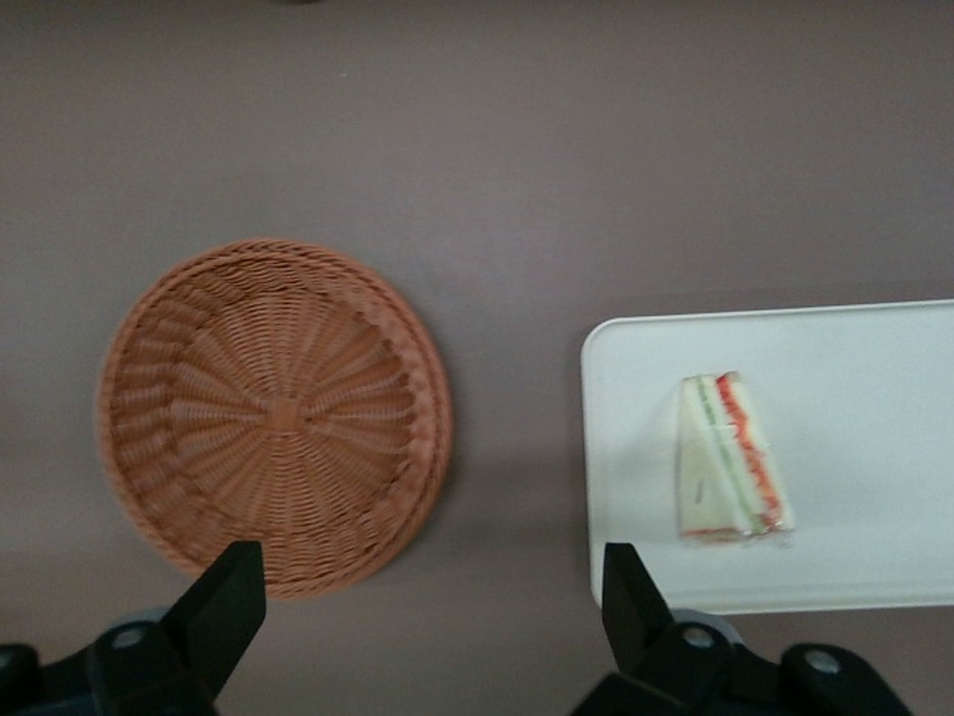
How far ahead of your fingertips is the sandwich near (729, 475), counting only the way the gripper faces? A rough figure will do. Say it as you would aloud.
thirty-two centimetres
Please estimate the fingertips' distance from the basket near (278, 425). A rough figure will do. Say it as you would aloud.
thirty-nine centimetres
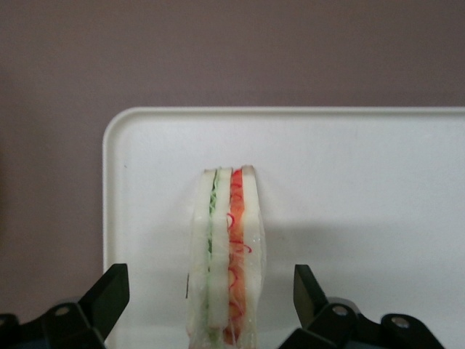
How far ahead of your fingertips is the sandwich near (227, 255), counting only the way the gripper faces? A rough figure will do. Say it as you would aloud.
two centimetres
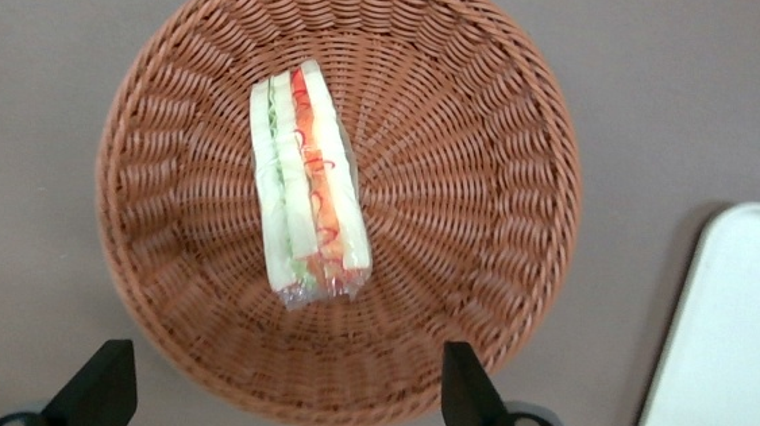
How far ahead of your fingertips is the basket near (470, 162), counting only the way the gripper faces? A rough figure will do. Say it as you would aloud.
twenty centimetres
